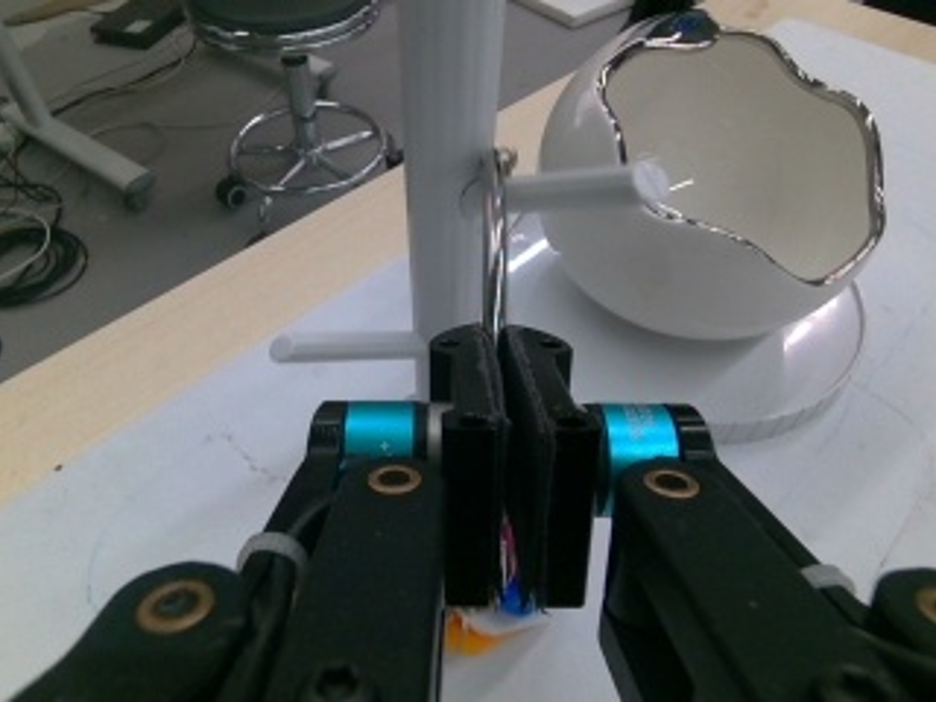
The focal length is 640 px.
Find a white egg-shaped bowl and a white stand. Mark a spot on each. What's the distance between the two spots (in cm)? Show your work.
White egg-shaped bowl: pixel (715, 261), depth: about 21.1 cm
White stand: pixel (83, 150), depth: about 146.4 cm
Offset across the image: about 100.5 cm
Depth offset = 146.4 - 21.1 = 125.3 cm
Straight-line distance = sqrt(offset across the image^2 + depth offset^2) = sqrt(100.5^2 + 125.3^2) = 160.6 cm
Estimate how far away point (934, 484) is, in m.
0.246
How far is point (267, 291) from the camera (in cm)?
34.1
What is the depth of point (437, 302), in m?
0.172
